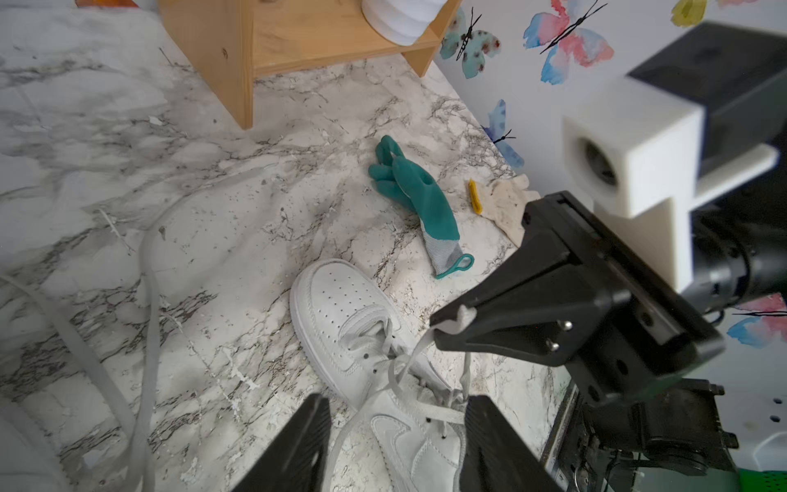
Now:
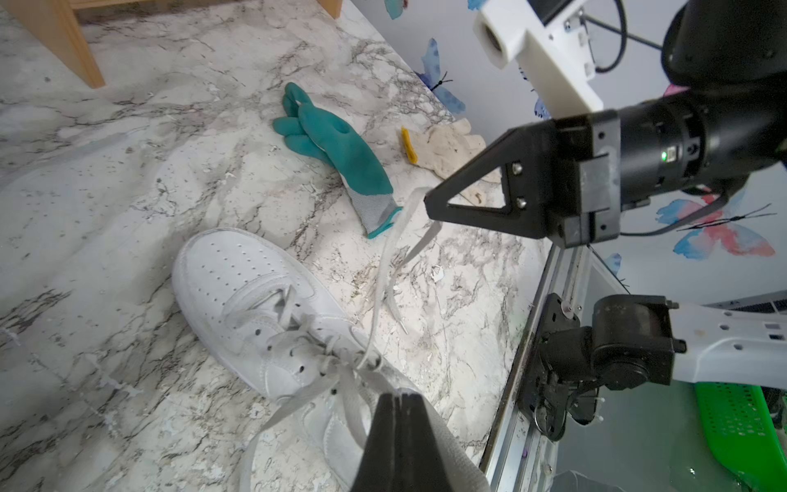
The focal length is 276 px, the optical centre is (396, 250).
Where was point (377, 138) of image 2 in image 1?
[448, 186]
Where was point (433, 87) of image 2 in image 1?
[496, 141]
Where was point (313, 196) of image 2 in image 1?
[393, 234]
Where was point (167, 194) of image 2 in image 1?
[287, 221]
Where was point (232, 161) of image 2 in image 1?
[334, 198]
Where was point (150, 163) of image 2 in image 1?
[277, 194]
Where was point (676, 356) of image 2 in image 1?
[730, 451]
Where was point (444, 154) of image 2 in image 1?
[505, 207]
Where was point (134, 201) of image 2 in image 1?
[264, 225]
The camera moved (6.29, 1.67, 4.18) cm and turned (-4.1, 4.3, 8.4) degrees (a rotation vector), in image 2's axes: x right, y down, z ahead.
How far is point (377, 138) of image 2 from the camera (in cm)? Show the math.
Same point in image 1: (448, 186)
Lens distortion: small
With the camera's turn undone = (448, 186) rotated by (4.1, -4.3, -8.4) degrees = (416, 160)
Shift in x = 416 - 377 = 39 px
Pixels from centre = 416 - 396 = 20 px
Depth = (focal length · move right - pixels from centre · move ahead) / shift = (276 · 6.29 - 20 · 4.18) / 39 = (1736.04 - 83.6) / 39 = 1652.44 / 39 = 42.4 cm
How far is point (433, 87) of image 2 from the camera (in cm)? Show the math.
Same point in image 1: (496, 141)
Lens distortion: small, but non-square pixels can throw off triangulation
Depth ≈ 59.6 cm
